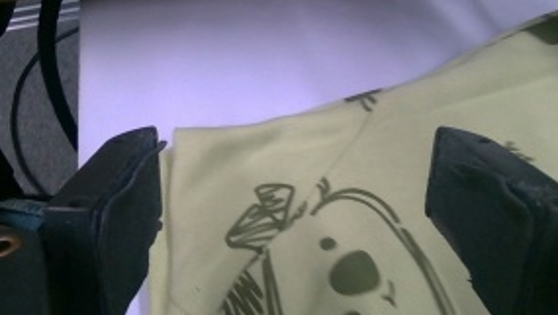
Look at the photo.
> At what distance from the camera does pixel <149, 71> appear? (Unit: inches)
7.9 inches.
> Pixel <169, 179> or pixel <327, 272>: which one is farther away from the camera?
Pixel <169, 179>.
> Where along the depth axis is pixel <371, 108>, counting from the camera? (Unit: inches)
7.4 inches.
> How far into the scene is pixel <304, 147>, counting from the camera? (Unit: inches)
7.0 inches.
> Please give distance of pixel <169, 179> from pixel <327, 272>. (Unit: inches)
2.9 inches.
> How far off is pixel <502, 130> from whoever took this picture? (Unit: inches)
7.1 inches.
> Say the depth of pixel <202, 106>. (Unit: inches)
7.5 inches.
